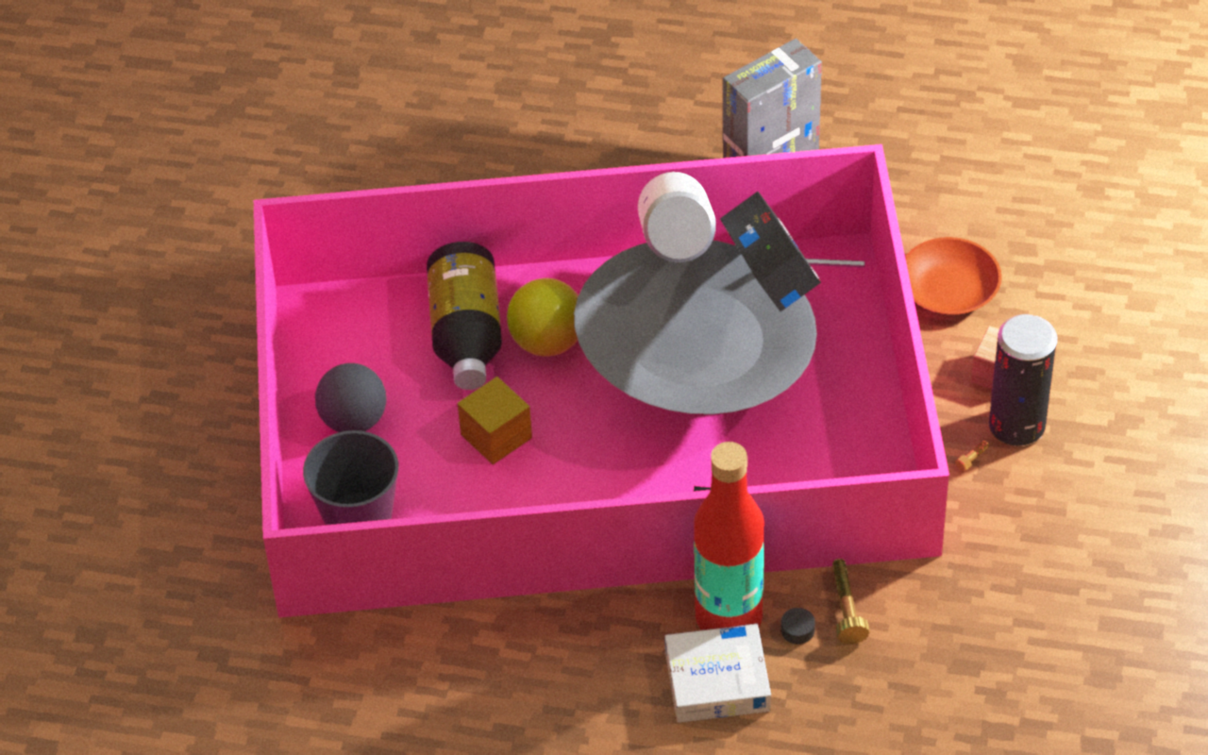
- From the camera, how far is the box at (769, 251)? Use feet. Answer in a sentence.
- It's 9.3 feet away.
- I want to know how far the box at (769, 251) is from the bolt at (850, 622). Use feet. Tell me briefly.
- roughly 1.1 feet
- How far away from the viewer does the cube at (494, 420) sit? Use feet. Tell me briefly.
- Looks like 9.5 feet.
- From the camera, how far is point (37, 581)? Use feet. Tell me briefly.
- Close to 9.4 feet.
